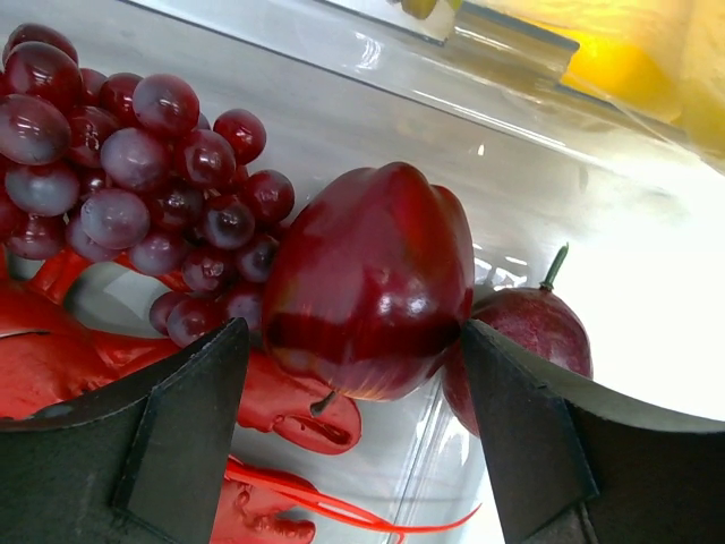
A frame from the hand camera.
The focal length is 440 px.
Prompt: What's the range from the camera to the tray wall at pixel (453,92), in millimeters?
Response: 212 millimeters

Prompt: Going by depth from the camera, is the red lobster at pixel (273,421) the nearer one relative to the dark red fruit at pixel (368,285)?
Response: No

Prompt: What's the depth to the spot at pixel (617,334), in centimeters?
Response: 22 centimeters

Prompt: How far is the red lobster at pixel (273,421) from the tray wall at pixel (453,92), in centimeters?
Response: 17 centimeters

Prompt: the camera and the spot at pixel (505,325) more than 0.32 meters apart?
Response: No

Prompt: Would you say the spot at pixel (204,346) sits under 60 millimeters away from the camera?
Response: No

